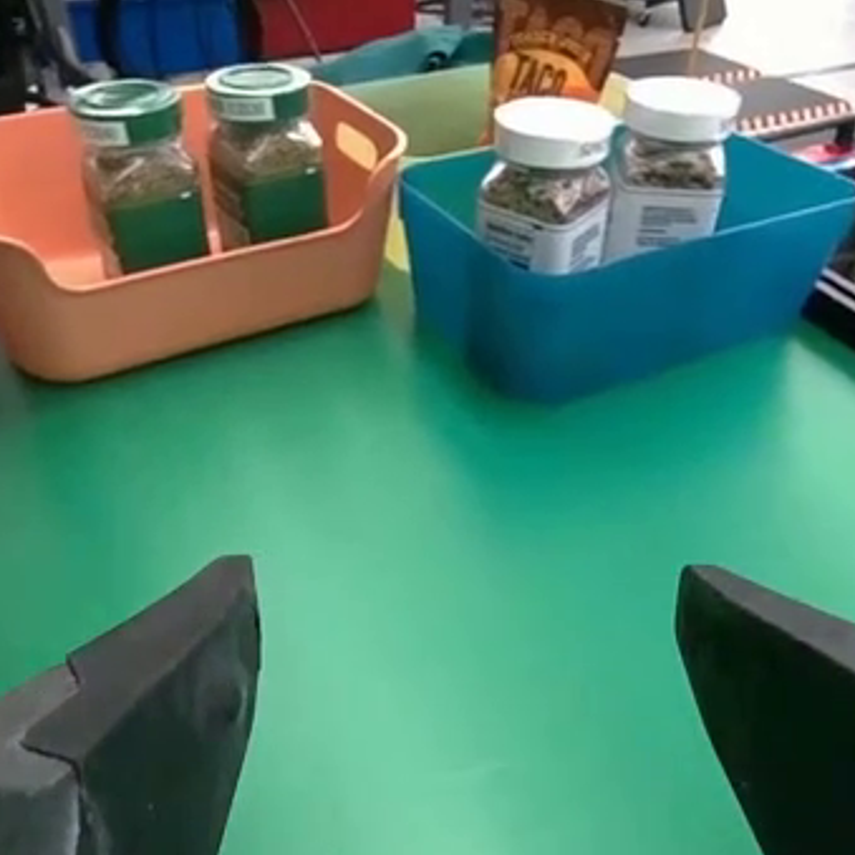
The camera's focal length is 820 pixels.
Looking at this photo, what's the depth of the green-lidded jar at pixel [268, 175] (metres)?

0.349 metres

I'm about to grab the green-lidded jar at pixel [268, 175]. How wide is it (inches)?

1.9 inches

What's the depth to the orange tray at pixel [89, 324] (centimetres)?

33.7 centimetres

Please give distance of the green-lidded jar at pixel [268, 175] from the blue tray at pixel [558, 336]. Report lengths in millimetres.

142 millimetres

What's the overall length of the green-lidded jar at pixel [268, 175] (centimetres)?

7.3 centimetres

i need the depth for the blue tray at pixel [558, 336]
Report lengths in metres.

0.324 metres

